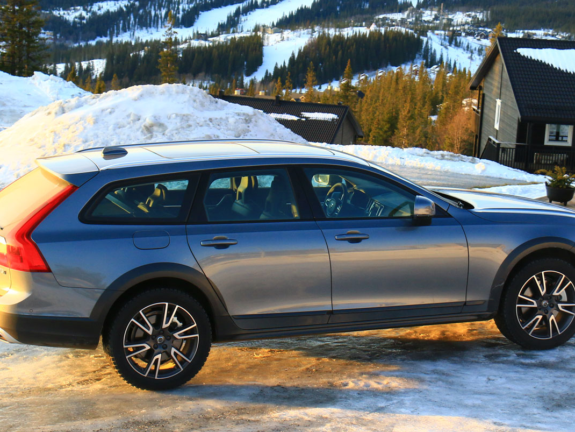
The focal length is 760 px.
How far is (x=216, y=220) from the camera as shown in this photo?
5.30 m

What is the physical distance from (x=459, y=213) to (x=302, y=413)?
200cm

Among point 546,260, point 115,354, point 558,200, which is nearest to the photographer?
point 115,354

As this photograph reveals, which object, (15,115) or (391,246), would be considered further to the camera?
(15,115)

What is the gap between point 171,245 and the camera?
16.8ft

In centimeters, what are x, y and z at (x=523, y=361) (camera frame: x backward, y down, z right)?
(-597, 113, 183)

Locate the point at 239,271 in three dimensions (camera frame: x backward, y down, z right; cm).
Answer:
(-526, 38, -33)

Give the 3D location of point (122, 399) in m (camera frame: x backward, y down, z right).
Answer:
(-5.19, 1.25, -1.12)

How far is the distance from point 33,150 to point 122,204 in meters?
9.76

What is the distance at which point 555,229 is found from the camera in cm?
600

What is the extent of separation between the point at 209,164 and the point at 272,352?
175 centimetres

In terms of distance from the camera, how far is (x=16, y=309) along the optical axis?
16.2 ft

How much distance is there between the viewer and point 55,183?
206 inches

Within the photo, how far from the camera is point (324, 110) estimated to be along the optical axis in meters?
73.4

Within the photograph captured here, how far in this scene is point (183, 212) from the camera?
526cm

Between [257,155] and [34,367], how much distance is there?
7.88ft

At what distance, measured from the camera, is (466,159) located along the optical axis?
26.0 meters

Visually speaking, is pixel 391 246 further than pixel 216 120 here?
No

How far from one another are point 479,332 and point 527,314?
0.75 meters

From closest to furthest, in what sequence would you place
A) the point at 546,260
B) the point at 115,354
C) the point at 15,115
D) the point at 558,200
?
the point at 115,354
the point at 546,260
the point at 558,200
the point at 15,115

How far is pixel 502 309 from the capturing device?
19.7ft

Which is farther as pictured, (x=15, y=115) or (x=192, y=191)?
(x=15, y=115)

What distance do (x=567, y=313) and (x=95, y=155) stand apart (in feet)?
12.8
